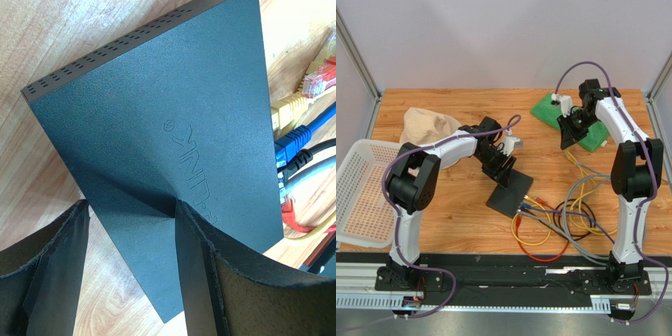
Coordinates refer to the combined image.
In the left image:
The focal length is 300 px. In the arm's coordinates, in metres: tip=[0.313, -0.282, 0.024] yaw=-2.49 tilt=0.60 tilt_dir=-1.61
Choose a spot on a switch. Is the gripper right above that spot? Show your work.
Switch: pixel (152, 112)
Spot straight below the gripper: (130, 209)
Offset right in the image ~ 0.004 m
Offset up in the image ~ 0.050 m
Image right, in the arm's axes = (cos(yaw), sin(yaw)) = (cos(-2.49), sin(-2.49)) = (-0.795, -0.606)
Image up, in the arm's axes = (-sin(yaw), cos(yaw)) = (0.606, -0.795)
Move = offset right * image right + offset up * image up = 0.004 * (-0.795, -0.606) + 0.050 * (0.606, -0.795) = (0.027, -0.042) m
New position = tip + move = (0.313, -0.282) + (0.027, -0.042) = (0.340, -0.324) m
Distance to move = sqrt(0.027**2 + (-0.042)**2) = 0.050 m
Lined up (within 0.02 m)? 0.050 >= 0.02, so no
